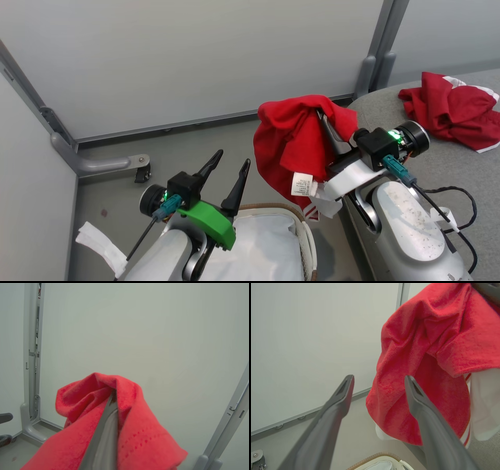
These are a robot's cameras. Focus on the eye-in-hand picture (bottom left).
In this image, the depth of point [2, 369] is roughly 49.4 cm.
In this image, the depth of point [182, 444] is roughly 62.0 cm.
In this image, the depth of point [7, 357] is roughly 50.1 cm.
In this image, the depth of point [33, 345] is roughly 64.5 cm.
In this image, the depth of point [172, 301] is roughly 49.6 cm.
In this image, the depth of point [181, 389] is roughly 57.3 cm.
